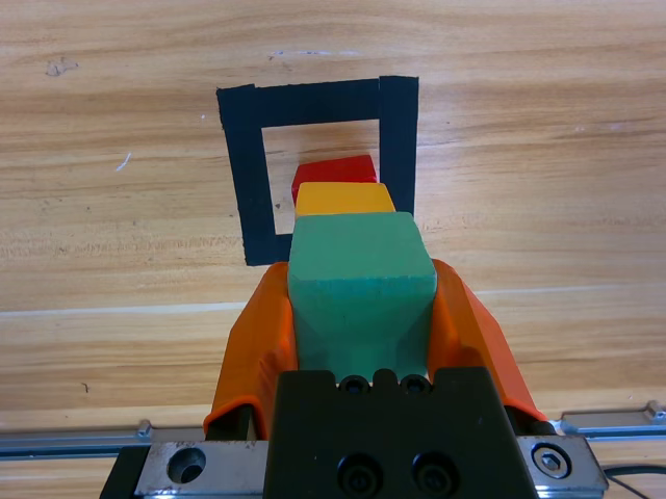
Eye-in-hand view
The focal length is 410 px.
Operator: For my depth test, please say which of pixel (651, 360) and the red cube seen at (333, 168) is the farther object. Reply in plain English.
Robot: Comparing pixel (651, 360) with the red cube seen at (333, 168), the object at greater depth is pixel (651, 360).
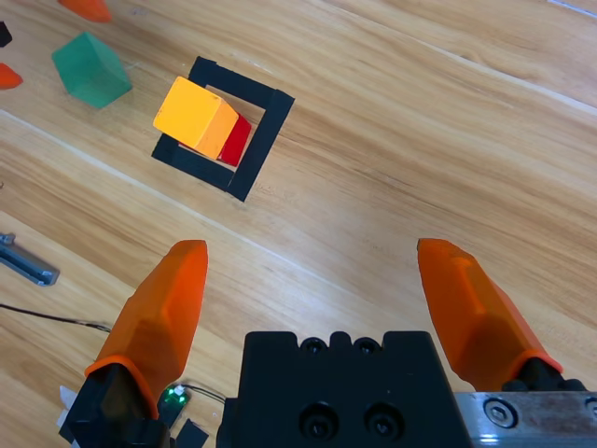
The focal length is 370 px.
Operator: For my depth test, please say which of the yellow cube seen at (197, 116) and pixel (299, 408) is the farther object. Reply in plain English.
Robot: Comparing the yellow cube seen at (197, 116) with pixel (299, 408), the object at greater depth is the yellow cube seen at (197, 116).
